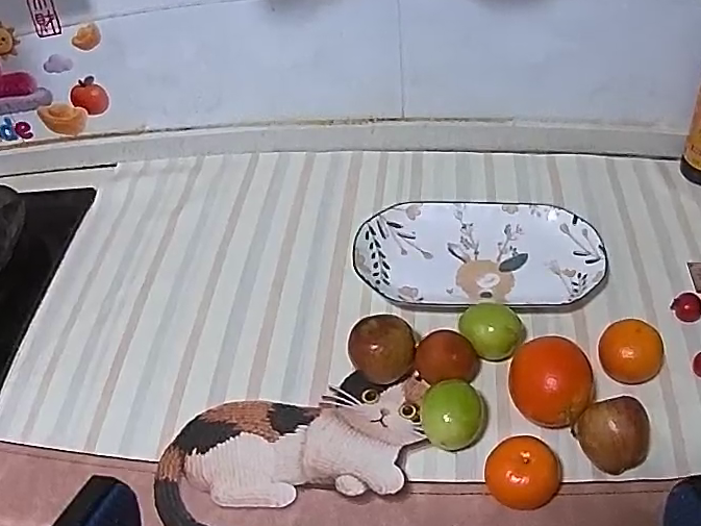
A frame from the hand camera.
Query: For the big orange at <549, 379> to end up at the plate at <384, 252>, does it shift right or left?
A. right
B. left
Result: B. left
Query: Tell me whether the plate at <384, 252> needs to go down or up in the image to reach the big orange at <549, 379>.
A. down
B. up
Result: A. down
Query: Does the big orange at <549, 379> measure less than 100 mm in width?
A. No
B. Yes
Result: B. Yes
